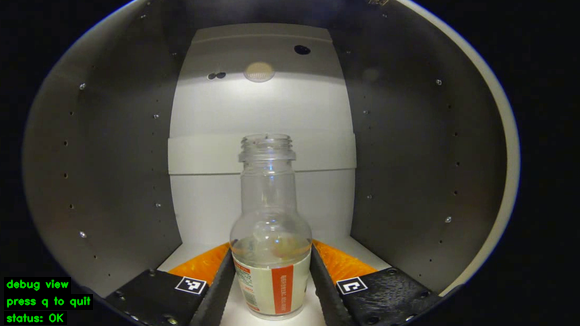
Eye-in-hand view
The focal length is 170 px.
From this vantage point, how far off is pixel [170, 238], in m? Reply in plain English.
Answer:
Maybe 0.208 m.
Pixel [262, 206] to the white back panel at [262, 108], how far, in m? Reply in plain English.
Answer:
Estimated: 0.215 m.
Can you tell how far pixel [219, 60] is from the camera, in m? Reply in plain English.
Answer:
About 0.260 m from the camera.
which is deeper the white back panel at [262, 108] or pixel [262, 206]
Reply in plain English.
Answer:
The white back panel at [262, 108] lies farther out.
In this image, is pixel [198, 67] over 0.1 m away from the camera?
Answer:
Yep
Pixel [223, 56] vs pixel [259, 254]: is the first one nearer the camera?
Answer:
Nope
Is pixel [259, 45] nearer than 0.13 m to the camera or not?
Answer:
Nope
